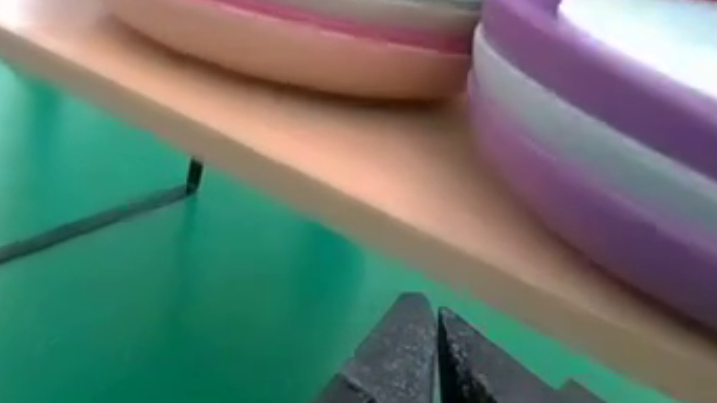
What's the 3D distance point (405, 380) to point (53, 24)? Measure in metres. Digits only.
0.218
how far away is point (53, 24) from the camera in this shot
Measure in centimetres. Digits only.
24.1
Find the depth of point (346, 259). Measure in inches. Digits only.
17.1
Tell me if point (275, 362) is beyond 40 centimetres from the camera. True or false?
false
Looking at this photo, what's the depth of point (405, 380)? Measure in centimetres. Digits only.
7.5
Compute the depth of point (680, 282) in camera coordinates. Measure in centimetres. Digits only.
14.2
